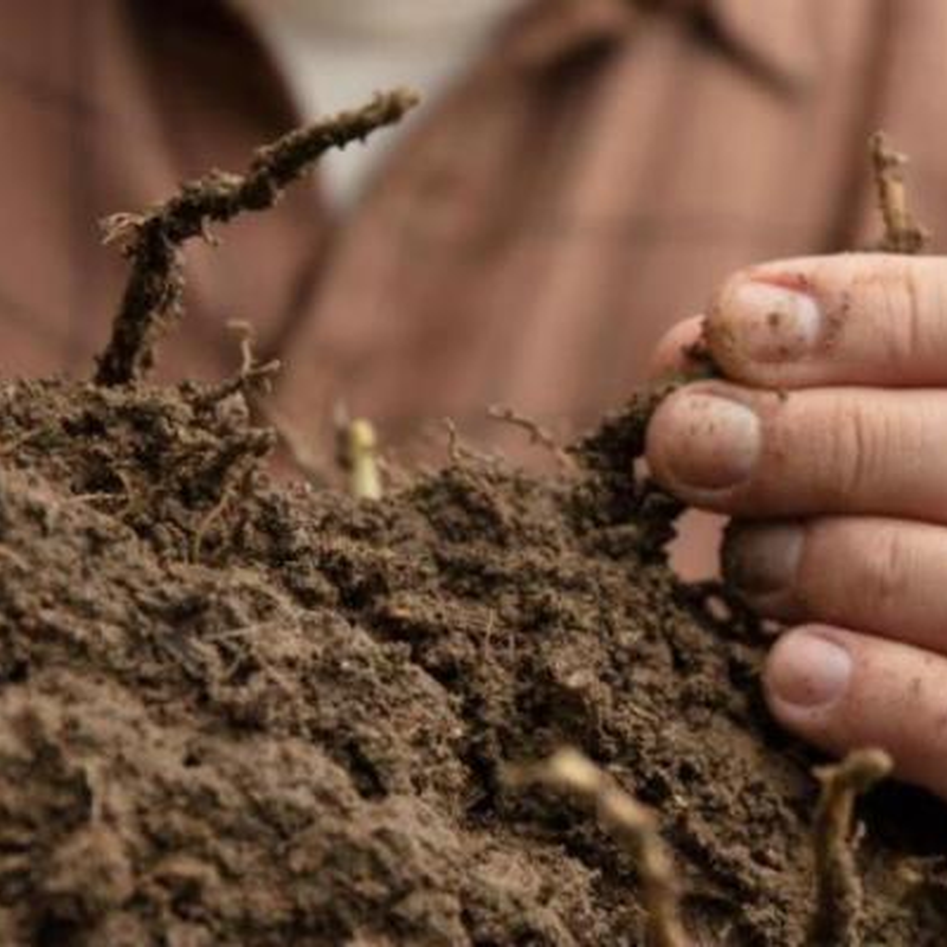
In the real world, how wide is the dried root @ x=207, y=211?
Roughly 0.6 centimeters.
